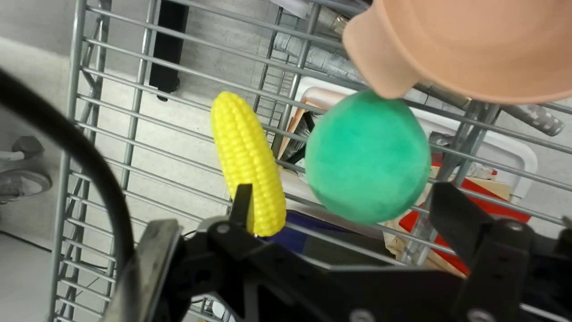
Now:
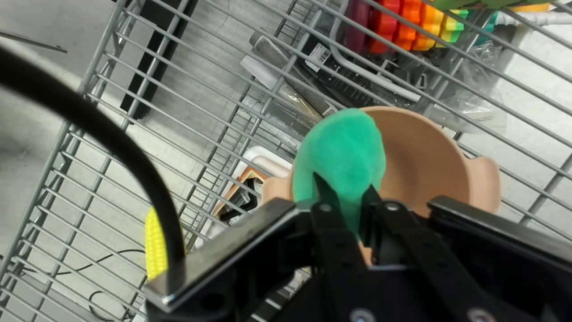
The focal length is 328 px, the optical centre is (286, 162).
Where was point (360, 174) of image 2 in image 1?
moved
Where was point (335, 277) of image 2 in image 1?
on the gripper
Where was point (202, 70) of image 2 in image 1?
[223, 24]
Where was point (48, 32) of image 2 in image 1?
[62, 28]
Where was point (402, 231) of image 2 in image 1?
on the gripper
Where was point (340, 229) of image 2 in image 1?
on the gripper
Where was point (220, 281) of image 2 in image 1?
on the gripper
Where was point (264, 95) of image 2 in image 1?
[296, 30]
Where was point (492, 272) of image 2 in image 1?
on the gripper
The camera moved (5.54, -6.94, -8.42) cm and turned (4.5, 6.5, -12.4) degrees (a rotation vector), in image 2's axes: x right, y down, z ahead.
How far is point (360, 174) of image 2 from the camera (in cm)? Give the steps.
Match in image 1: it moved, so can't triangulate
Depth: about 15.4 cm
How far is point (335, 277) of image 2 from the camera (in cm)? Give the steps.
Match in image 1: it moves with the camera, so can't triangulate
Depth: about 8.5 cm
